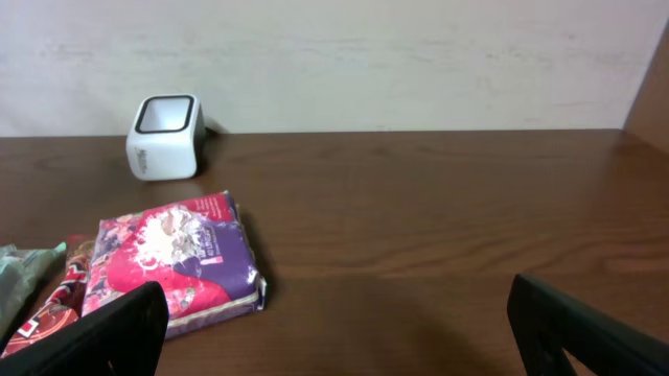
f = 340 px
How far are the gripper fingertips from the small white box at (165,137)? approximately 427 mm
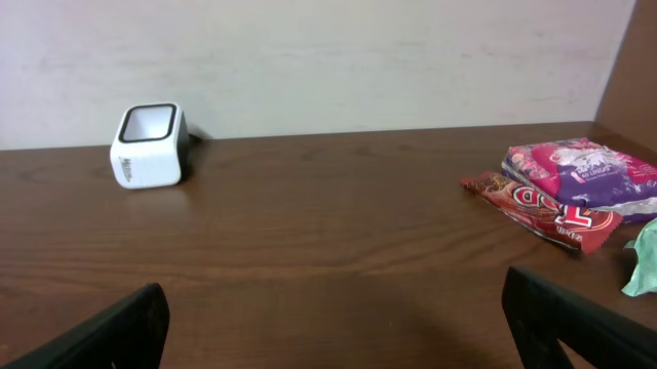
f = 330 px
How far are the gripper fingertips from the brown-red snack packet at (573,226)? approximately 321 mm
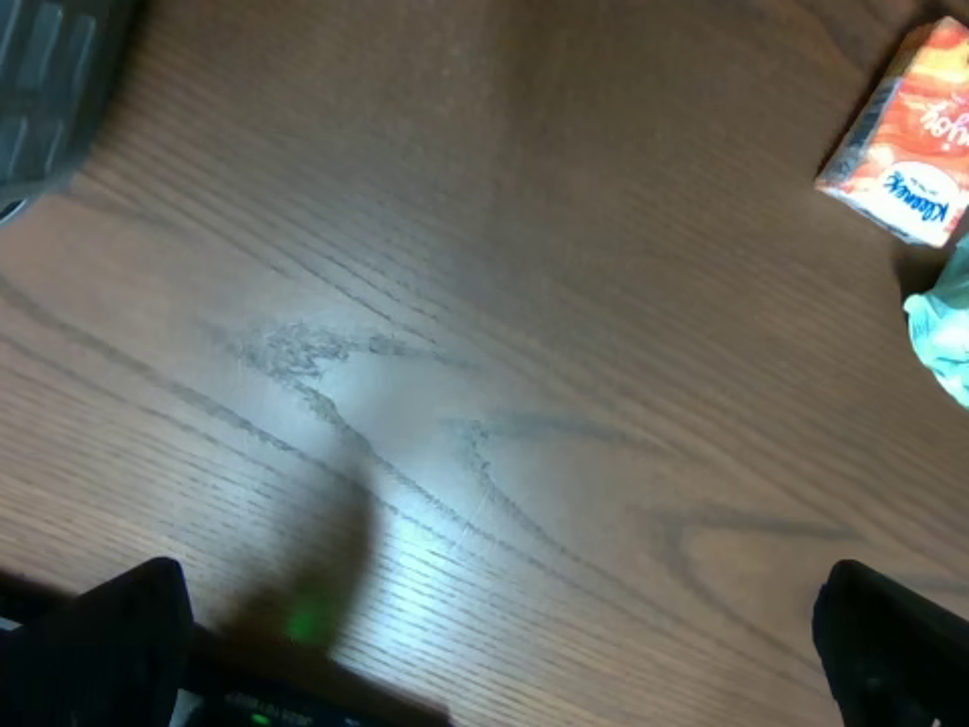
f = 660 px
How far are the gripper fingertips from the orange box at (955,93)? approximately 274 mm
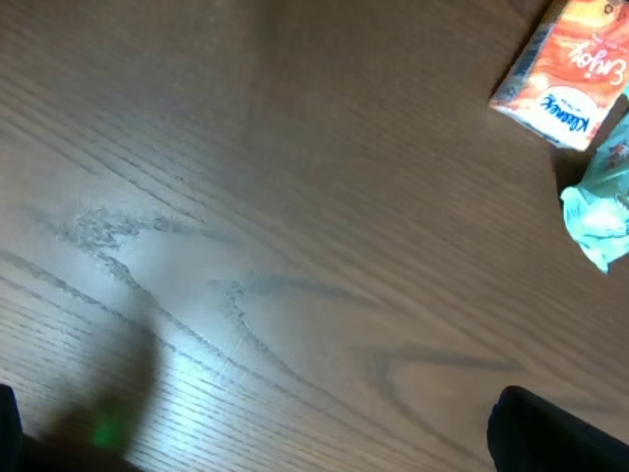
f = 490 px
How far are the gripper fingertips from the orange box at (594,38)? approximately 273 mm
